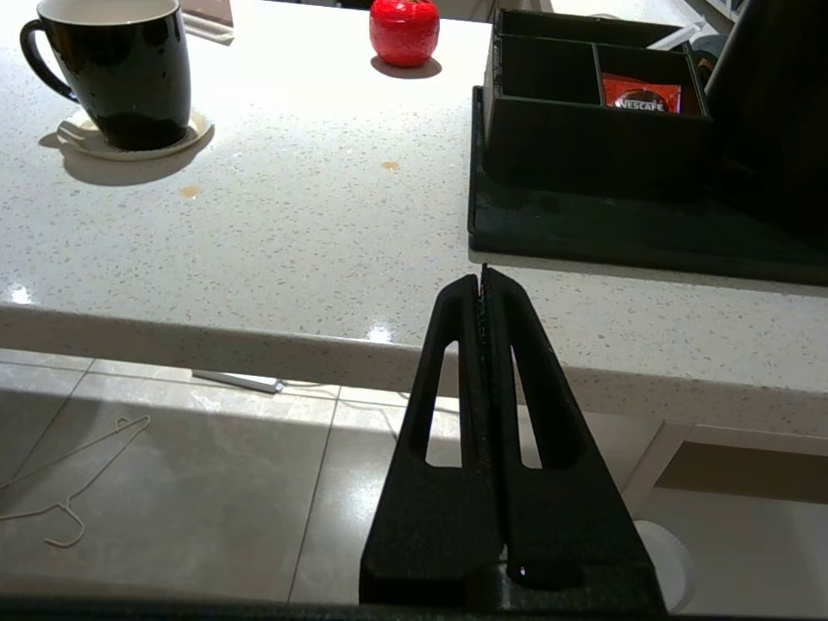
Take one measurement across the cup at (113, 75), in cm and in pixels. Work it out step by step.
Real size ≈ 11.9 cm
Edges: (36, 75), (189, 75)
Size in the image = 189 − 36 = 153 px
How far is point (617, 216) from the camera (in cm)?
40.1
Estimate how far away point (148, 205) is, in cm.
38.3
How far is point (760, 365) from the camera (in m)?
0.309
